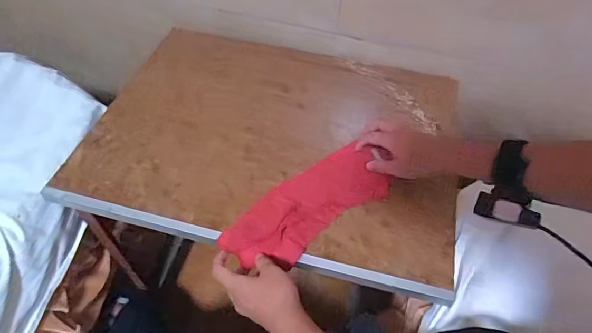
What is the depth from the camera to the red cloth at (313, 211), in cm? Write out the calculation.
Opposite edges: (239, 262), (387, 151)
True size parallel to the image plane ~ 26.8 cm
Apparent size = sqrt((387 - 239)**2 + (262 - 151)**2) = 185 px
Focal length ~ 400 px
Distance = focal length * true size / apparent size = 400 * 26.8 / 185 = 57.9 cm
